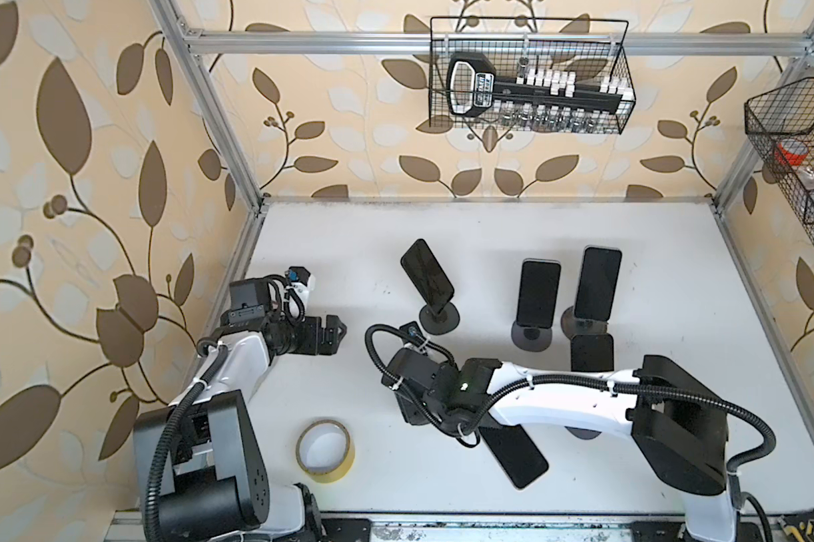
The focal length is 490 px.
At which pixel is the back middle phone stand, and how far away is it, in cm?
(533, 338), 98.8 cm
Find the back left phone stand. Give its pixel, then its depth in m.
(441, 323), 1.017 m
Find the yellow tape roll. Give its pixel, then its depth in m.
(336, 475), 0.822 m
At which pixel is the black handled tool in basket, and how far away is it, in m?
(474, 88), 0.858 m
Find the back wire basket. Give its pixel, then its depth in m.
(551, 75), 0.825 m
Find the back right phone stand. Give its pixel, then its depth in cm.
(573, 325), 99.4 cm
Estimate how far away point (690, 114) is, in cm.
106.8
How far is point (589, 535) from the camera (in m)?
0.768
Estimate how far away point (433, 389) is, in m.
0.641
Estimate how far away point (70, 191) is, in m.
0.696
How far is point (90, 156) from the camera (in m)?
0.726
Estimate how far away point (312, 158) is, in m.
1.163
